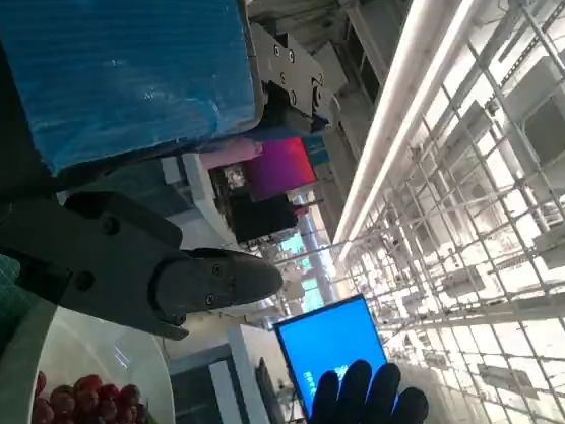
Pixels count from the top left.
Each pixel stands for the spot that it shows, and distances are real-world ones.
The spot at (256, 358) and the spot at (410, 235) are 4.57 meters apart.
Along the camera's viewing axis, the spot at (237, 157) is 1.59 meters out.
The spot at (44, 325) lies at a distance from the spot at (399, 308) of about 5.76 meters.
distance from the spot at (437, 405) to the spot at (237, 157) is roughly 5.54 meters
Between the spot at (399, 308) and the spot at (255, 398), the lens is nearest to the spot at (255, 398).
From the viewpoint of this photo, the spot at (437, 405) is 5.63 meters away.
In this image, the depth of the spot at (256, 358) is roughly 1.32 meters.
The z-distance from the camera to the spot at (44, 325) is 0.27 meters.
